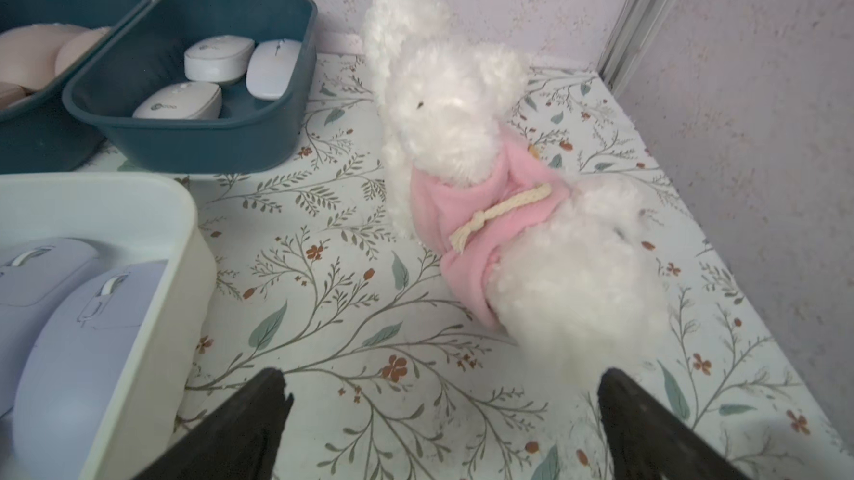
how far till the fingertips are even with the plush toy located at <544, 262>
approximately 0.063 metres
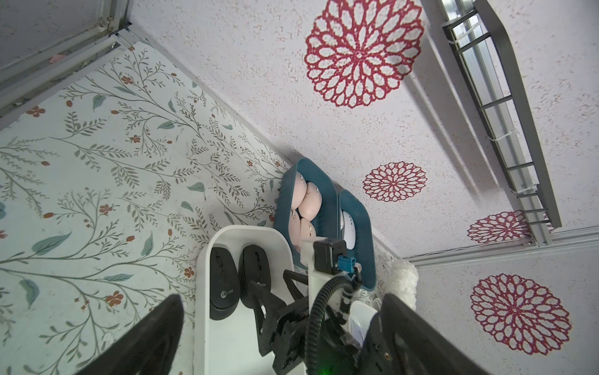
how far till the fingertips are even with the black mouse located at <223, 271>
approximately 0.171 metres
